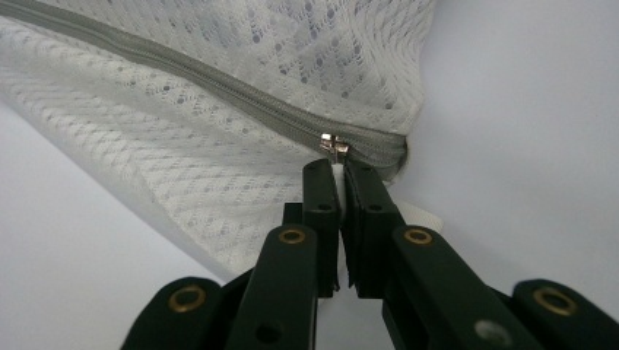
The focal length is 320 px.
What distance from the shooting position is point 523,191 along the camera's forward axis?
139 millimetres

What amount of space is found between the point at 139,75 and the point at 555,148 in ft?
0.63

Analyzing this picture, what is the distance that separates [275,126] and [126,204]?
0.245ft

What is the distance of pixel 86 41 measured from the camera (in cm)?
15.4

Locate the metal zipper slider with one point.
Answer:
(335, 148)

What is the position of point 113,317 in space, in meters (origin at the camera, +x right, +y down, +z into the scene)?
(-0.081, 0.059, 0.131)

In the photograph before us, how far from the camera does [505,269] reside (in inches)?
5.13

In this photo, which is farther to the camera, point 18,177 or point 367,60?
point 18,177

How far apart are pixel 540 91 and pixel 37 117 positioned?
0.24 metres

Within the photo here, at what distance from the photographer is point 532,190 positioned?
0.14 metres

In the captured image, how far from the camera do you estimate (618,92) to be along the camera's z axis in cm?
15.0

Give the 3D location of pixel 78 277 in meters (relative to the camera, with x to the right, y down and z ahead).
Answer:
(-0.100, 0.045, 0.136)

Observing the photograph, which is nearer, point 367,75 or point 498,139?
point 367,75

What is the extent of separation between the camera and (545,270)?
0.13 m

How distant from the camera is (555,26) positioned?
0.529 ft

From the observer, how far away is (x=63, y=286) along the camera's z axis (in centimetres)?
13.5

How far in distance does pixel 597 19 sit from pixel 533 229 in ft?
0.39
